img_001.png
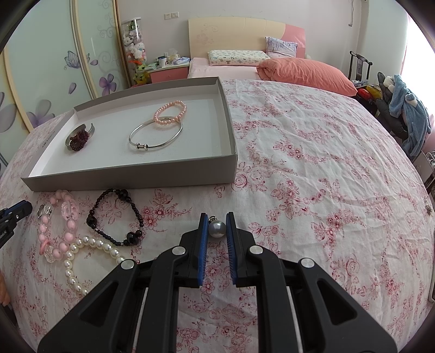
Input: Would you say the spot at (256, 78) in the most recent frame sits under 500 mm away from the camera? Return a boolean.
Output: false
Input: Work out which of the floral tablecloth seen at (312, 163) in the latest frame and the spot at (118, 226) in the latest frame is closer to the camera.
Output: the spot at (118, 226) in the latest frame
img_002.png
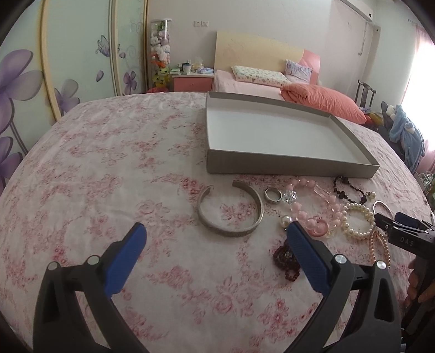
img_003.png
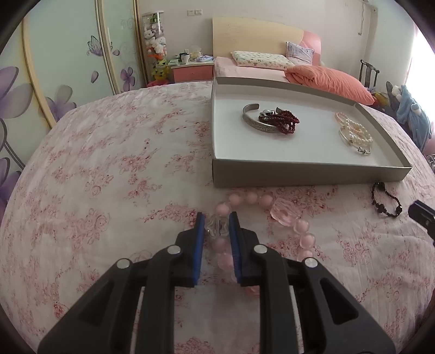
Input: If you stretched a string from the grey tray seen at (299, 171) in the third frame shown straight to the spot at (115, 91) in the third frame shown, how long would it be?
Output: around 1559 mm
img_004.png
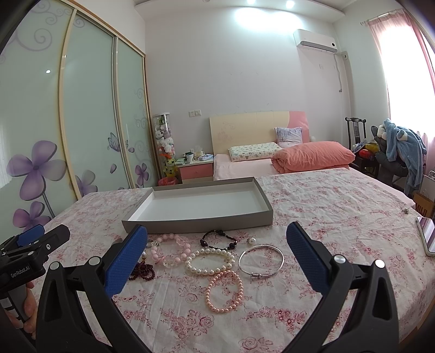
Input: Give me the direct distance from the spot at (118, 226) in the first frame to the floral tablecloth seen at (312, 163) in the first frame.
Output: around 207 mm
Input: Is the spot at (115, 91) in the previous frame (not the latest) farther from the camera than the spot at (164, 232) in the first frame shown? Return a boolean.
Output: true
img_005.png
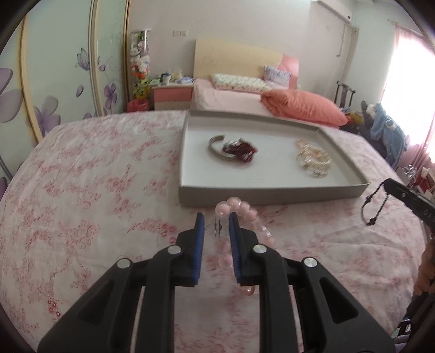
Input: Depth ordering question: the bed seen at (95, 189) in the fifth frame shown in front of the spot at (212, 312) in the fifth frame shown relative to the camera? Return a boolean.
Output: false
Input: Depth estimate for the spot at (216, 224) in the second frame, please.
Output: around 158 mm
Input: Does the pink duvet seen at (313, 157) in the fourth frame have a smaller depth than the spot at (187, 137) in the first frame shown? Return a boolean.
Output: false
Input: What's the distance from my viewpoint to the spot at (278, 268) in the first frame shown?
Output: around 60 mm
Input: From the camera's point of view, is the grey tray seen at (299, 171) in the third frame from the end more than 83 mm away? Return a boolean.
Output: true
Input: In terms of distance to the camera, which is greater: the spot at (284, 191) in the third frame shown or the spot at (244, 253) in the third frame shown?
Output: the spot at (284, 191) in the third frame shown
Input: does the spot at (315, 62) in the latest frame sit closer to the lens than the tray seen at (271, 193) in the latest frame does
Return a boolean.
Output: false
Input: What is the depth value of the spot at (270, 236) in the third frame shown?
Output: around 120 mm
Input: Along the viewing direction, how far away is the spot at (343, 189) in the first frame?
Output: around 142 mm
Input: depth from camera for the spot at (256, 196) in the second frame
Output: around 179 mm
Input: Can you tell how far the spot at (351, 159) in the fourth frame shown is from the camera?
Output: around 1097 mm
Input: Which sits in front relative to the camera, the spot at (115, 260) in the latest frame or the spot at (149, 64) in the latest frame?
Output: the spot at (115, 260) in the latest frame
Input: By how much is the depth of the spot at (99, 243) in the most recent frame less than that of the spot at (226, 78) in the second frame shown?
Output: 1466 mm
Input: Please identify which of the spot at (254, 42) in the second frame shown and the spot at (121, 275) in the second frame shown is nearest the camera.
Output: the spot at (121, 275) in the second frame shown
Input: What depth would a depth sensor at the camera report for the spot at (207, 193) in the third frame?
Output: around 145 mm
